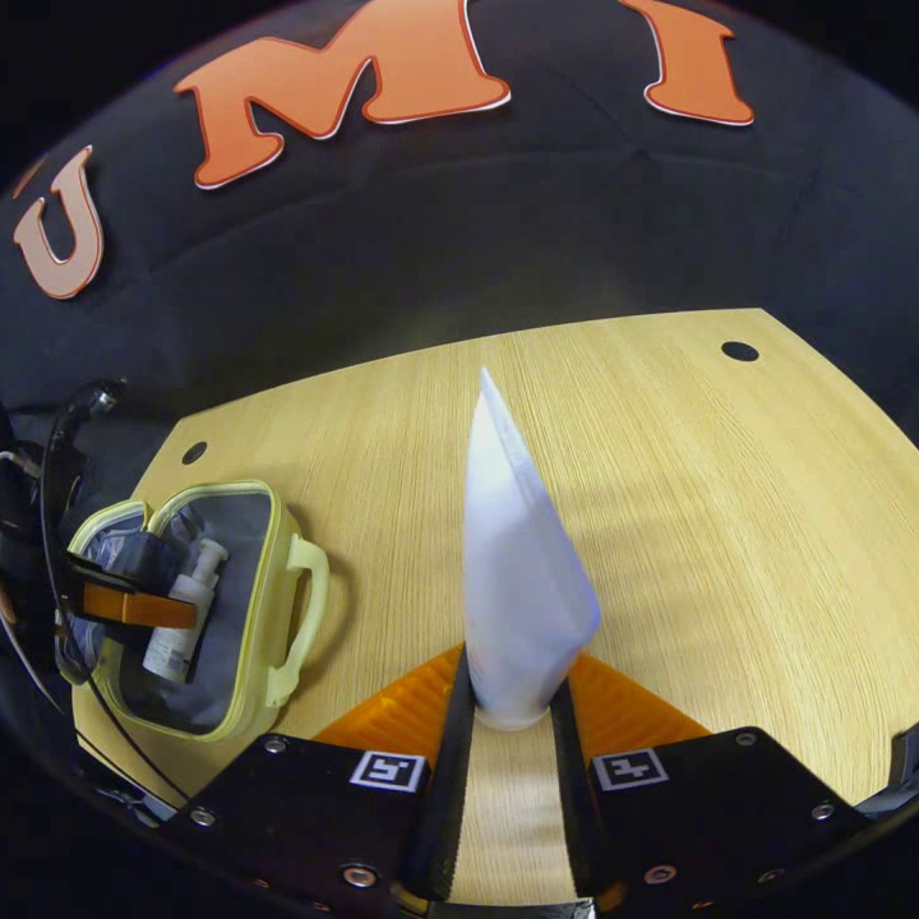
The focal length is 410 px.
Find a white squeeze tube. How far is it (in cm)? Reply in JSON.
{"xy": [530, 595], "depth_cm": 8.3}
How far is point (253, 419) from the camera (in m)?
0.568
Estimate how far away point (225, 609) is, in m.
0.324
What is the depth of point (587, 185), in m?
0.361
